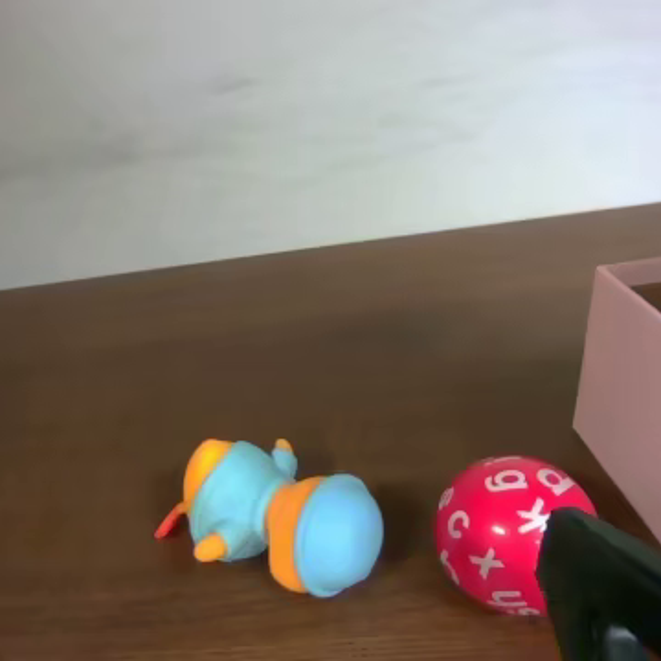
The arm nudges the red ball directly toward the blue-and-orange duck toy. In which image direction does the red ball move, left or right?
left
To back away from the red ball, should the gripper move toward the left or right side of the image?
left
